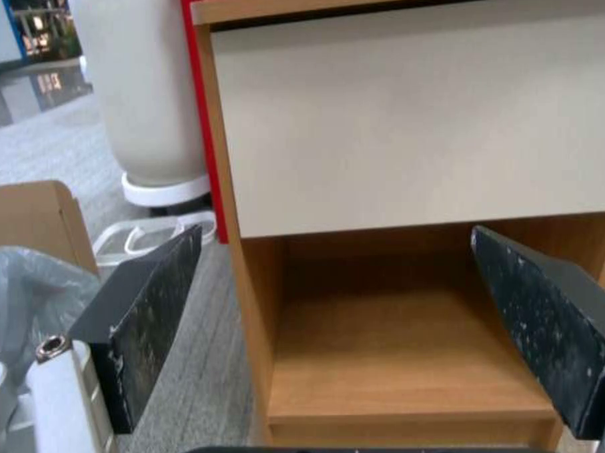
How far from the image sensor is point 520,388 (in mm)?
419

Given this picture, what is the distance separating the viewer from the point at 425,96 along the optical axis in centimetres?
26.9

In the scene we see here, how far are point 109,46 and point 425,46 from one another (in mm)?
835

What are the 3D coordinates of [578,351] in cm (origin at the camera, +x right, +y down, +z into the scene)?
(6.5, 2.2, 7.5)

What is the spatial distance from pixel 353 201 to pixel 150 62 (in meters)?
0.738

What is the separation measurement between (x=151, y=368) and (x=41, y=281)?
574 mm

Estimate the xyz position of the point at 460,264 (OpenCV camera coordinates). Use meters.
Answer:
(0.302, 0.055, 0.619)

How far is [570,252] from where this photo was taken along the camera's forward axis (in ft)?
1.209

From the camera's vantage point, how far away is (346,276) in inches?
24.44

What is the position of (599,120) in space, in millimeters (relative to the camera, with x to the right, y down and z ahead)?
(248, -67, 268)

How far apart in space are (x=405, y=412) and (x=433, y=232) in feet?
1.036

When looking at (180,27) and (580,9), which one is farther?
(180,27)

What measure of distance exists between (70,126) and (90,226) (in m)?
1.529

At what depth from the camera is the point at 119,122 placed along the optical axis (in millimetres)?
889

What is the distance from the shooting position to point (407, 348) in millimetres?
485

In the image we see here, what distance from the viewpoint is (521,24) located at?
0.245 m

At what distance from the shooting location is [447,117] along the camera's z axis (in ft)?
0.899

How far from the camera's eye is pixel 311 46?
0.845 ft

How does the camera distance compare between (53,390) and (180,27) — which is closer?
(53,390)

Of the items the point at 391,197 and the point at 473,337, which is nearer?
the point at 391,197

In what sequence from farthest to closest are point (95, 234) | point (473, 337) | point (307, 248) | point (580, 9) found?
point (95, 234)
point (307, 248)
point (473, 337)
point (580, 9)

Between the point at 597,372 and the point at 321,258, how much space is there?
1.980 feet

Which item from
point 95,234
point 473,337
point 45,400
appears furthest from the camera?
point 95,234
